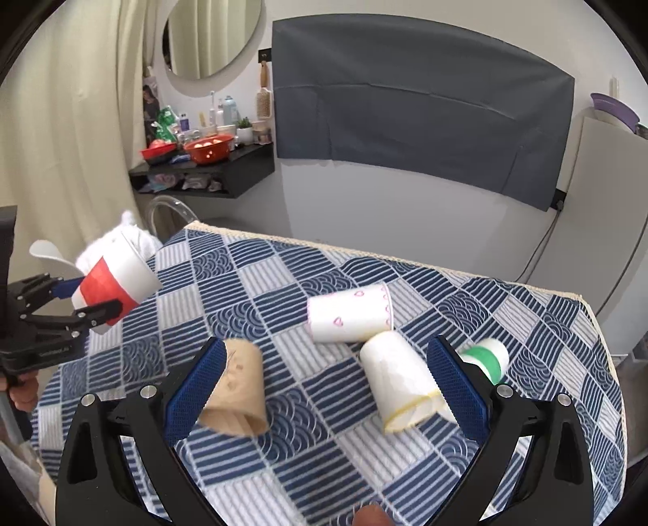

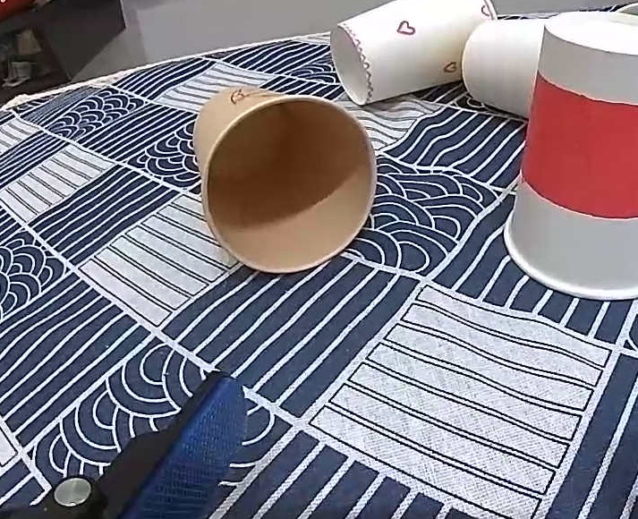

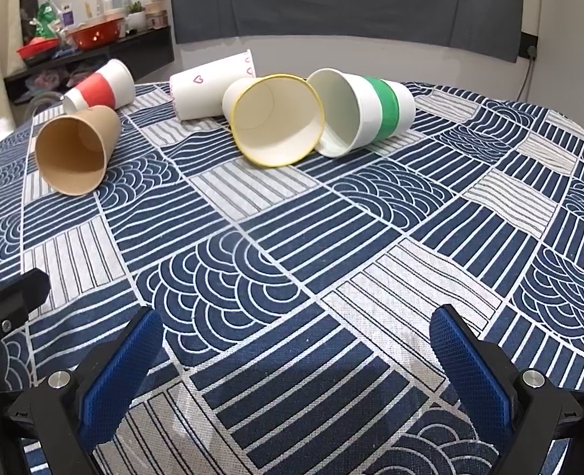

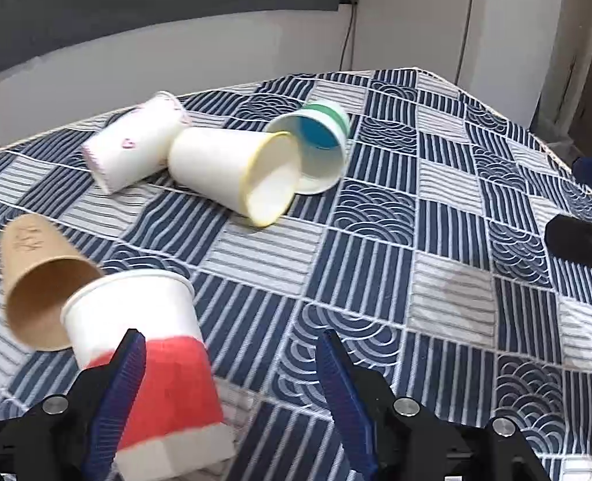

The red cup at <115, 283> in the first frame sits 16.5 cm from the camera.
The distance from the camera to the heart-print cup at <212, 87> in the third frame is 30.2 cm.
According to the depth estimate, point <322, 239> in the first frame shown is 115.8 cm from the camera.
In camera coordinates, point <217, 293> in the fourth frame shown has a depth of 23.4 cm.
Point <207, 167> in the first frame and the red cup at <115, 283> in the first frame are 66.0 cm apart.
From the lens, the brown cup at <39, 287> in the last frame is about 20.7 cm away.
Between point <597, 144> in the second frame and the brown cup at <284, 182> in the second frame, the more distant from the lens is the brown cup at <284, 182> in the second frame.
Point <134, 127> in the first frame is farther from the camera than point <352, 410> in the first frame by 55.9 cm.
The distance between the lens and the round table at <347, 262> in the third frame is 18.2 cm.
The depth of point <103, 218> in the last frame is 27.2 cm.
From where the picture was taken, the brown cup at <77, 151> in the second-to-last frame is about 26.7 cm away.
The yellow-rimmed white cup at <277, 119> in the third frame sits 25.8 cm from the camera.
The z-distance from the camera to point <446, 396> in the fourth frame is 19.7 cm.
